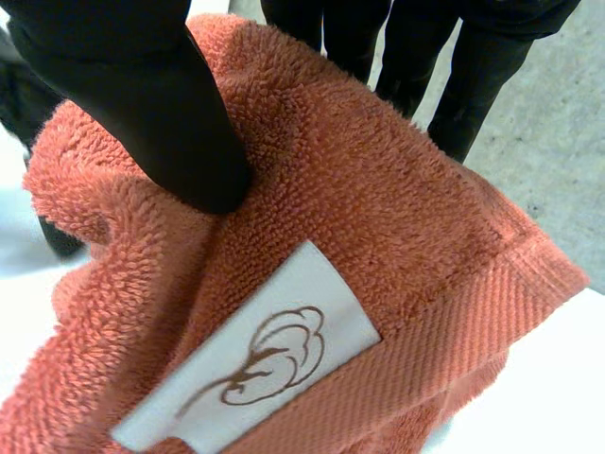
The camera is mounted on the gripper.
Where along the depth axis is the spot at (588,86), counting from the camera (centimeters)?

Depth: 54.0 cm.

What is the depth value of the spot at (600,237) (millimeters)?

575 mm or so.

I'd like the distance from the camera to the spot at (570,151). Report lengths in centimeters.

57.1 cm from the camera.

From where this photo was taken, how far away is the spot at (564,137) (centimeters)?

Looks like 57.1 cm.

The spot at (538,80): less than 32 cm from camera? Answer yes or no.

No

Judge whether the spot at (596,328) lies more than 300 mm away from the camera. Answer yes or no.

Yes

